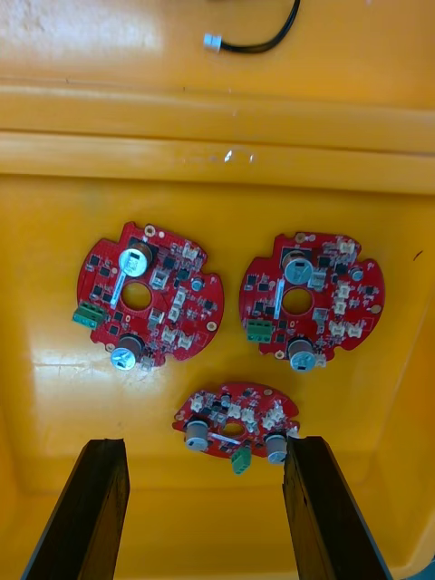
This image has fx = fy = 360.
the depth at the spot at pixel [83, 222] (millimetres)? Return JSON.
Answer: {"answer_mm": 206}
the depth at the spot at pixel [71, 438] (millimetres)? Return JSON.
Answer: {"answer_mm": 274}
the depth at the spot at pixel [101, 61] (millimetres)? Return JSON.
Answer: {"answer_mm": 175}
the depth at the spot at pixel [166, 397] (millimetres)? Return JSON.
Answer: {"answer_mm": 264}
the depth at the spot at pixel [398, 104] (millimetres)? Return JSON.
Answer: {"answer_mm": 191}
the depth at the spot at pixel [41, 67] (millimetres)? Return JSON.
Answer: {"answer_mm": 175}
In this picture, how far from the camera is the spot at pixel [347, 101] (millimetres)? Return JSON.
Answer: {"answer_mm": 189}
